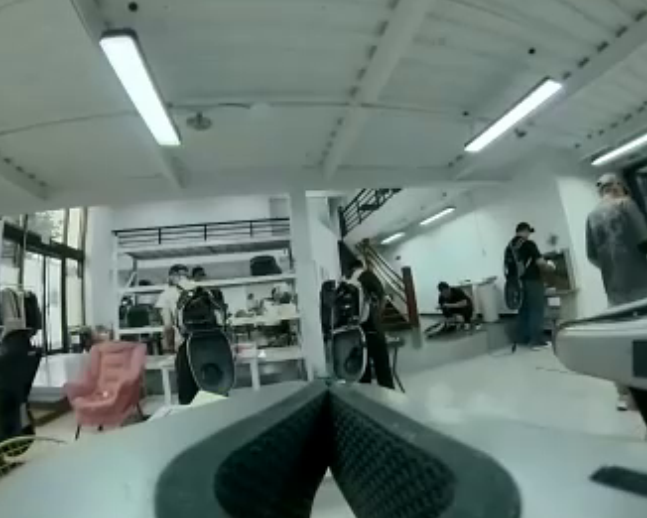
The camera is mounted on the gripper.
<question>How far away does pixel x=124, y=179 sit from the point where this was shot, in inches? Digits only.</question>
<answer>129.8</answer>
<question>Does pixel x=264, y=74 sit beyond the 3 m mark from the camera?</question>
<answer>no</answer>
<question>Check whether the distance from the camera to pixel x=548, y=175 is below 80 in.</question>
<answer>no</answer>
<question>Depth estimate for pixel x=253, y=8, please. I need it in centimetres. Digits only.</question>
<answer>142.2</answer>
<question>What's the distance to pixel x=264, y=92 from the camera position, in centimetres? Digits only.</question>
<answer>222.9</answer>
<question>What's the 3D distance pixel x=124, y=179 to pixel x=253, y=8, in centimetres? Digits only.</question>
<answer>287.5</answer>
